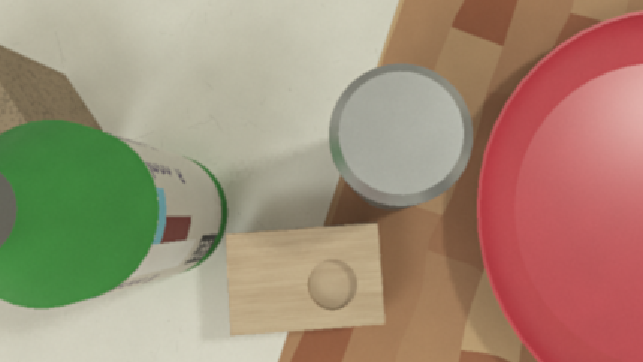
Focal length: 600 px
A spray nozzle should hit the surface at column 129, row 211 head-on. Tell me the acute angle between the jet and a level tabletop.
Approx. 31°
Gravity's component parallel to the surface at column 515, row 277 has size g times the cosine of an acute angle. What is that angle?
Approx. 59°
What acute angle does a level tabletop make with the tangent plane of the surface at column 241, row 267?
Approx. 0°
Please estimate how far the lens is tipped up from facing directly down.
Approx. 6°
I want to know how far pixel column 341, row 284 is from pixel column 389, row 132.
Approx. 12 cm
